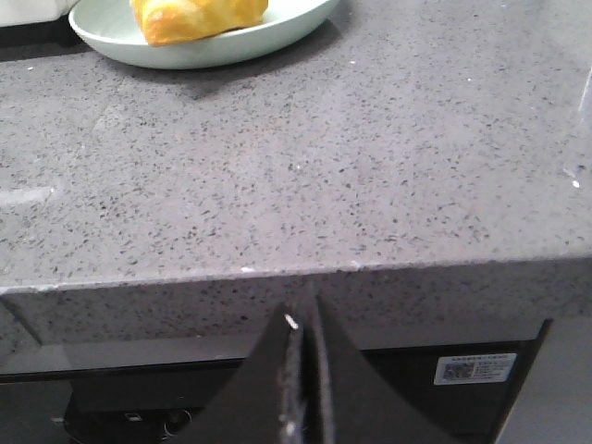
Query: Before approaching the bread, how far must I move horizontally and vertically to be lined up, in millimetres?
Result: 67 millimetres to the left / 79 millimetres up
Query: Does the TCP fall short of the bread after 90 millimetres along its heading? Answer yes or no.
Result: Yes
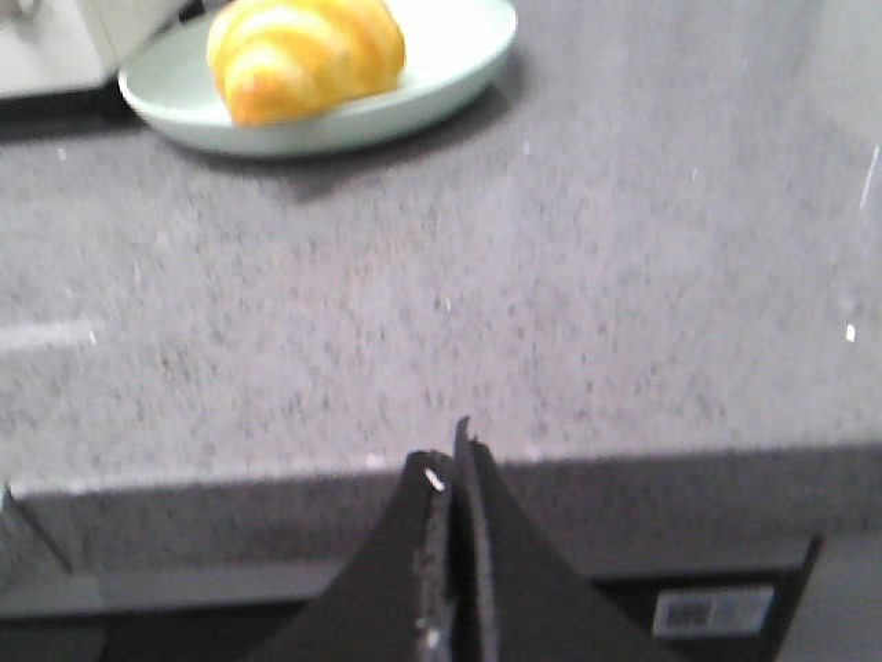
Query: Before approaching the bread, how far must I move horizontally and vertically to be lined up, in millimetres?
Result: 59 millimetres to the left / 71 millimetres up
Query: Does the TCP fall short of the bread after 300 millimetres along its heading? Answer yes or no.
Result: No
